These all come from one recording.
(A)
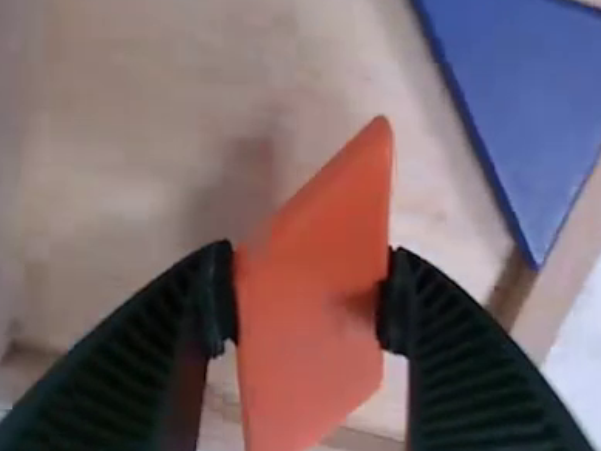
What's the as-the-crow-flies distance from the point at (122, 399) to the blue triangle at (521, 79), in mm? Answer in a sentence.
It's about 85 millimeters.
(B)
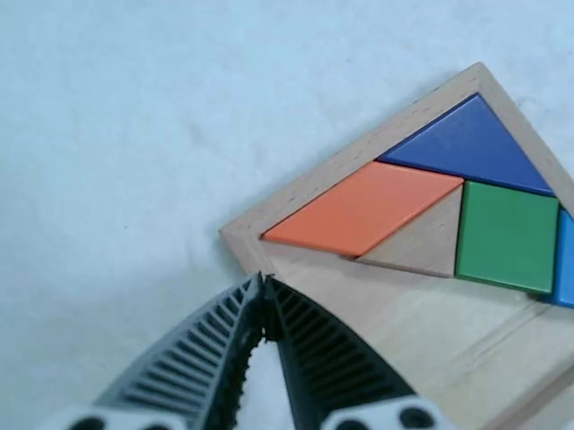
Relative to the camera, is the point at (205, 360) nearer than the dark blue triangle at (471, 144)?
yes
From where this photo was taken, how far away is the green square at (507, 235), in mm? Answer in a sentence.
It's roughly 143 millimeters from the lens.
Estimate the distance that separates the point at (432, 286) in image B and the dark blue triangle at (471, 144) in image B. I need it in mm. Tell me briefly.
About 54 millimeters, straight-line.
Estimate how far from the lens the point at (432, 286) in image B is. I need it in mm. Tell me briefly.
147 millimeters from the camera.
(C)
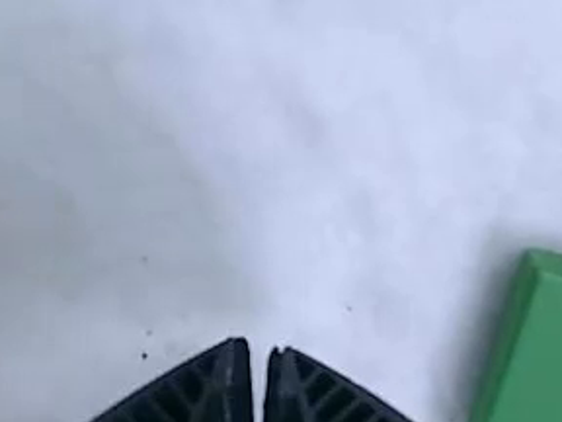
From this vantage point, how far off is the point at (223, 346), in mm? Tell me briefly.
Somewhere near 122 millimeters.
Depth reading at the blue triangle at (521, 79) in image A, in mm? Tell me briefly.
123 millimeters.
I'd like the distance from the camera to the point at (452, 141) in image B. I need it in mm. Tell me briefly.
About 149 millimeters from the camera.
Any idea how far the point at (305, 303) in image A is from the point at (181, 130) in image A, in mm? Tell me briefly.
Around 42 millimeters, point to point.
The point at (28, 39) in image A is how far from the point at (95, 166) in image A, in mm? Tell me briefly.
Around 27 millimeters, point to point.
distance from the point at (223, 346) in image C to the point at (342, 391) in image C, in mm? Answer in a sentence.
I get 19 millimeters.
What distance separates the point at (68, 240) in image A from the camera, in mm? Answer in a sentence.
I'd say 146 millimeters.
